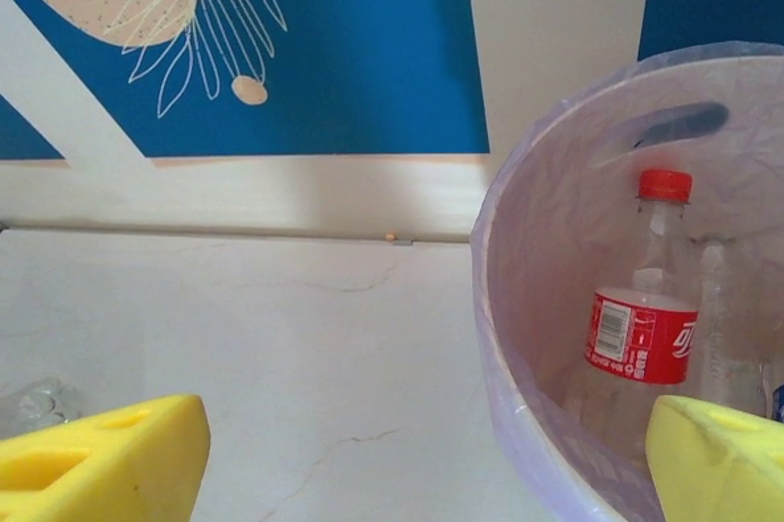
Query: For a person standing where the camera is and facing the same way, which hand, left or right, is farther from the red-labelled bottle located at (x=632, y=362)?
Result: left
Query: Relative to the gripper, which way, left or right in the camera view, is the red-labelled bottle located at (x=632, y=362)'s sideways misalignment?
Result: right
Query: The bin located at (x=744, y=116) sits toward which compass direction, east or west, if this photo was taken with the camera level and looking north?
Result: east
